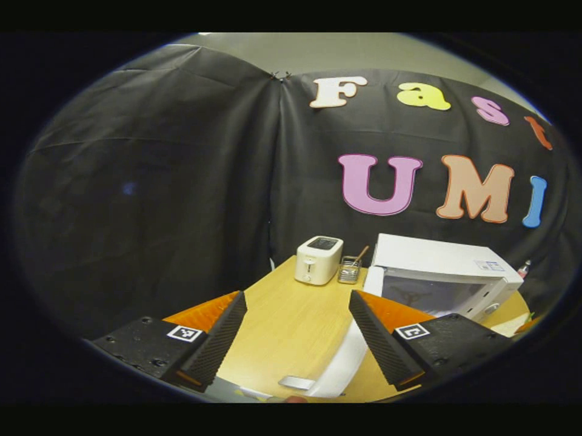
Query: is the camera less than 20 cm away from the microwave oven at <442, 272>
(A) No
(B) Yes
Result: (A)
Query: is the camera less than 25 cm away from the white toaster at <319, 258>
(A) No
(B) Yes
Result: (A)
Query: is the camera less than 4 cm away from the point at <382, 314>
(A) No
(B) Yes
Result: (A)
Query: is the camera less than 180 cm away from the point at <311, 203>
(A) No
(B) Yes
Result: (B)
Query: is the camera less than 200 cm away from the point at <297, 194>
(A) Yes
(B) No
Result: (A)
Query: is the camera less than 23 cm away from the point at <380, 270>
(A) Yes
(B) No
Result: (B)
